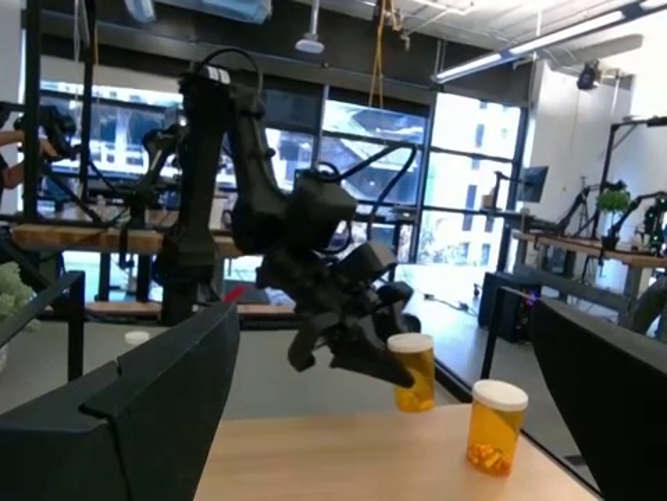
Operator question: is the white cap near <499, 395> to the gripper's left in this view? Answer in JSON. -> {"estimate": false}
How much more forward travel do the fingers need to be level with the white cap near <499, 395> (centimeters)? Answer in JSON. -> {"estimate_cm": 23}
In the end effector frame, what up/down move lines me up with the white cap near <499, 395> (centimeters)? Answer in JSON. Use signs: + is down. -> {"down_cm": 21}
